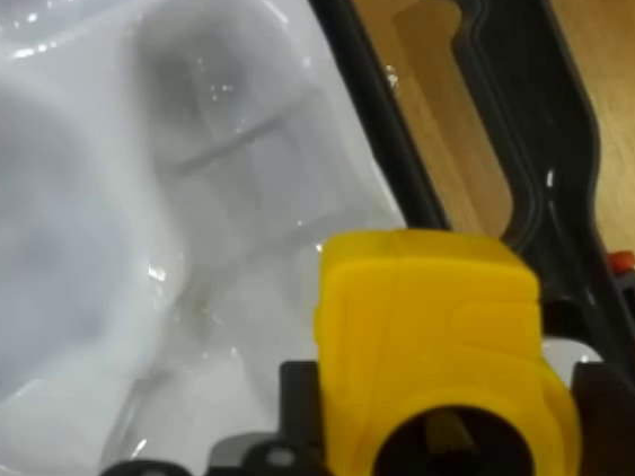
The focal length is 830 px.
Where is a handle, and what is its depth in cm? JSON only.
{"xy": [548, 117], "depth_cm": 19.0}
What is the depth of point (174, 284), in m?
0.173
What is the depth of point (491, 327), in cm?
15.8
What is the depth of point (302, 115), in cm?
18.3
